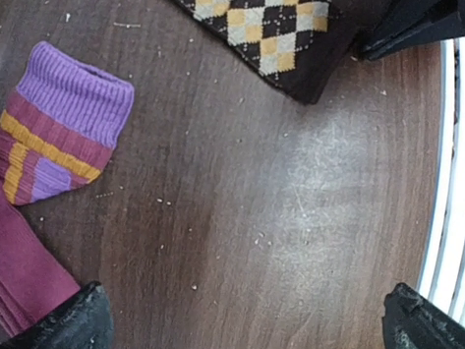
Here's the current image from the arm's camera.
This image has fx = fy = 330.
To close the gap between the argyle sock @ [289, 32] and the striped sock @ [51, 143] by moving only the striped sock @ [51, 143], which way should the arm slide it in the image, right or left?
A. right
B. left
A. right
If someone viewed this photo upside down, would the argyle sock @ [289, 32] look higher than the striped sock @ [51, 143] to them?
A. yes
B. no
B. no
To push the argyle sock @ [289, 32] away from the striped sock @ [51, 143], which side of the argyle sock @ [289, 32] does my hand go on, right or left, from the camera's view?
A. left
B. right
A. left
